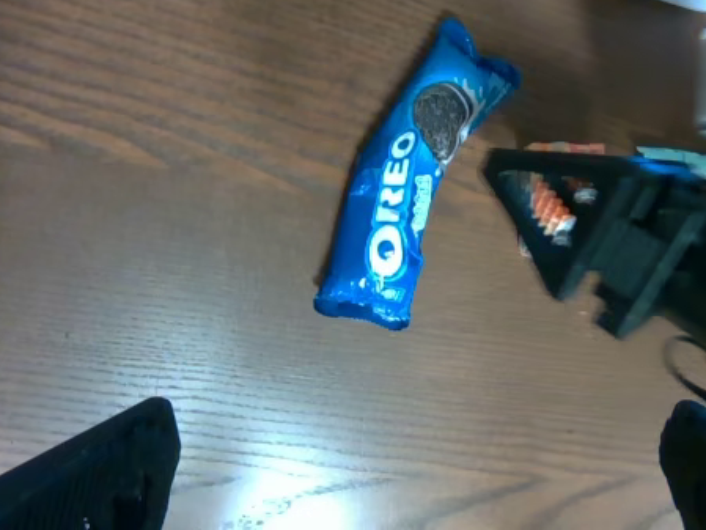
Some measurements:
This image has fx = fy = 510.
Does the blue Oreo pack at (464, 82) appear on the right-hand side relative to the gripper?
yes
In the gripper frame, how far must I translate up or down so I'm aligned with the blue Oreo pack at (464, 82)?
1.1 inches up
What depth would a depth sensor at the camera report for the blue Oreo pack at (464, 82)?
11.9 inches
